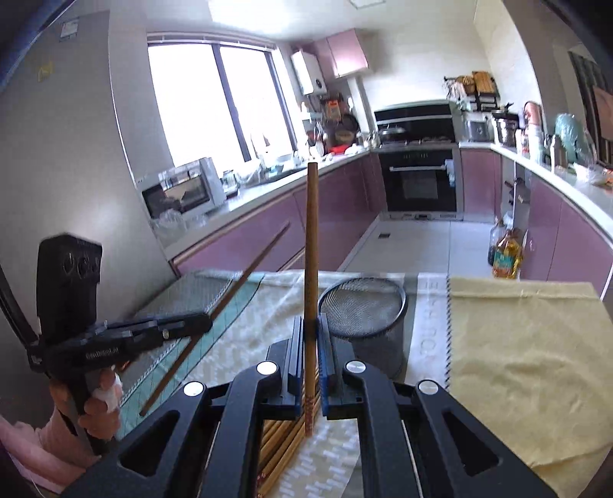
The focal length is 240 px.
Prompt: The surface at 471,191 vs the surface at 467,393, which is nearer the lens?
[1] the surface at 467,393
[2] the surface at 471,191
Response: 1

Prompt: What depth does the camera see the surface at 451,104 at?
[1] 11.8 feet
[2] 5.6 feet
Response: 2

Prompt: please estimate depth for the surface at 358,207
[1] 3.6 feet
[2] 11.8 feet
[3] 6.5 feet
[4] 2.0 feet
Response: 3

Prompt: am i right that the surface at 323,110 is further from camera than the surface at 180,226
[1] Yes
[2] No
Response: 1

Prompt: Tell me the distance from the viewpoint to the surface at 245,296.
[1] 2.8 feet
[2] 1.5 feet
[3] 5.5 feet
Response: 2

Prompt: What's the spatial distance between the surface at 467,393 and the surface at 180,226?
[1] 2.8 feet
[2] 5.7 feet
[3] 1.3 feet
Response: 1

